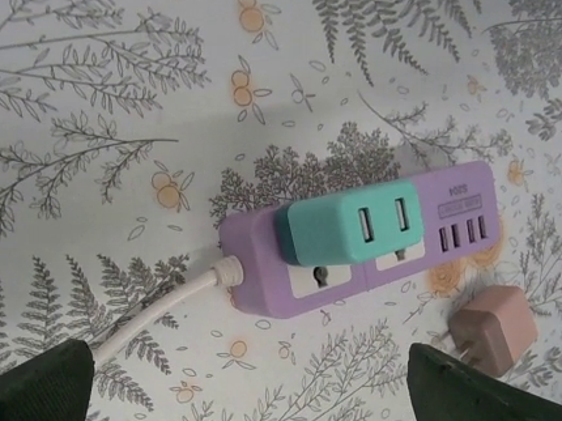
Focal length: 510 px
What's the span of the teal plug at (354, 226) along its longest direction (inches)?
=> 2.3 inches.
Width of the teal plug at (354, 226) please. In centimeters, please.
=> 2.6 centimeters.
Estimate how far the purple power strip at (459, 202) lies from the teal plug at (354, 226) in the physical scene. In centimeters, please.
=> 12.1 centimeters.
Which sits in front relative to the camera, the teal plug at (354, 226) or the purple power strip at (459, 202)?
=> The teal plug.
